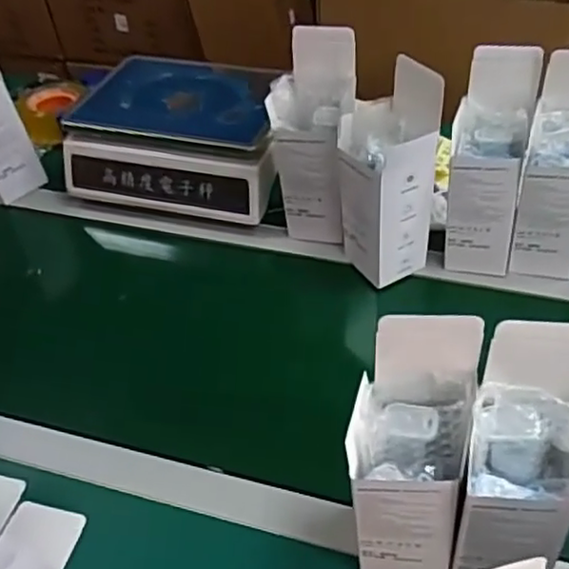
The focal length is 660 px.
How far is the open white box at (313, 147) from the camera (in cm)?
78.0
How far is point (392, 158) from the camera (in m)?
0.689
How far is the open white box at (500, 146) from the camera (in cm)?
73.2
